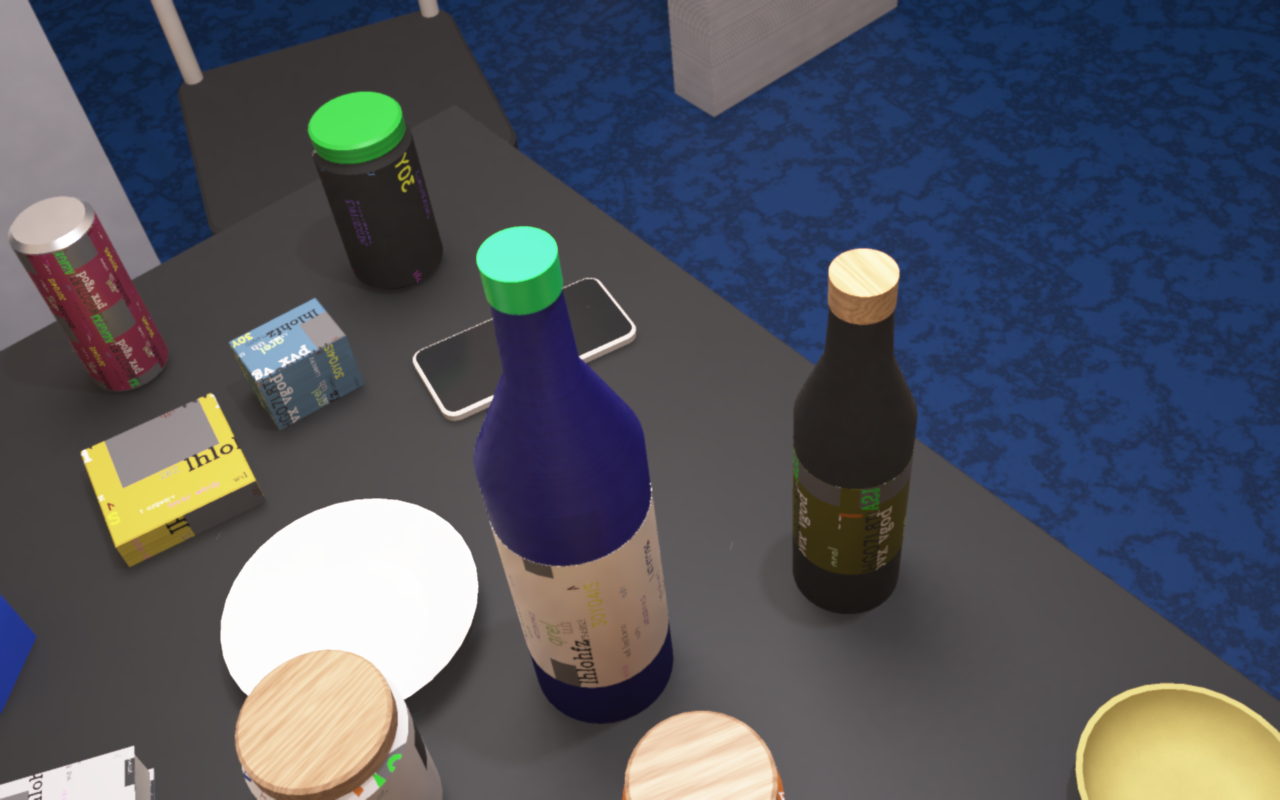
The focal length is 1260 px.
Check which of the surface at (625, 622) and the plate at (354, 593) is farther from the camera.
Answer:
the plate at (354, 593)
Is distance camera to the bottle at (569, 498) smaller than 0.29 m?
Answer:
nope
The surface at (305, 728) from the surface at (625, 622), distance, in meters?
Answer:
0.154 m
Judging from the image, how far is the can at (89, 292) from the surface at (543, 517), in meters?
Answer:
0.421 m
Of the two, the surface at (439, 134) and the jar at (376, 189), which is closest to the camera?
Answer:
the jar at (376, 189)
